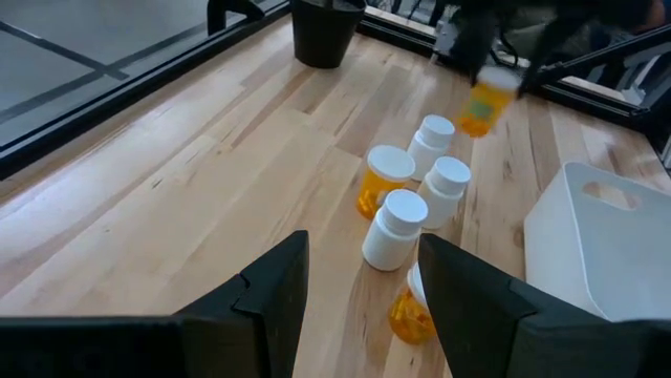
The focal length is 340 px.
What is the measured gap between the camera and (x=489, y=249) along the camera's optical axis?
35.2 cm

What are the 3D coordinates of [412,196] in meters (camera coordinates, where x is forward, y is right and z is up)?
(0.281, 0.062, -0.004)

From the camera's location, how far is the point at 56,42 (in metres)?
2.074

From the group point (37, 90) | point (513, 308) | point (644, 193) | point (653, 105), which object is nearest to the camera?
point (513, 308)

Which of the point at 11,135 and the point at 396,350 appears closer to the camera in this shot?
the point at 396,350

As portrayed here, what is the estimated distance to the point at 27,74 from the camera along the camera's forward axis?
182.1 cm

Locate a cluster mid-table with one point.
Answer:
(419, 183)

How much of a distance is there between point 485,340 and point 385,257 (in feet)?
0.754

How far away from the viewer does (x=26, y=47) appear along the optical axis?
198.3 cm

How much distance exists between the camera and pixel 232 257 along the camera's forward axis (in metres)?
0.288

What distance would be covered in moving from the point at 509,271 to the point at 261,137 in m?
0.308

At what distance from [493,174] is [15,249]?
0.496 metres

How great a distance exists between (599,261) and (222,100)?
19.07 inches

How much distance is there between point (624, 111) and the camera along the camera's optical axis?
2.091 feet

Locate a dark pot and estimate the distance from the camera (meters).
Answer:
(327, 33), 0.512 meters

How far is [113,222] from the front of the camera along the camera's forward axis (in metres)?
0.290

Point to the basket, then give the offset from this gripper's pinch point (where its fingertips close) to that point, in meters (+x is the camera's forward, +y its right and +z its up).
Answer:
(598, 242), offset (0.259, 0.276, -0.036)

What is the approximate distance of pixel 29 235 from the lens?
0.267 meters

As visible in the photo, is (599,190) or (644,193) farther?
(599,190)

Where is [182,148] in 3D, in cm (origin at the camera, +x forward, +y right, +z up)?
(36.8, -16.9, 4.7)
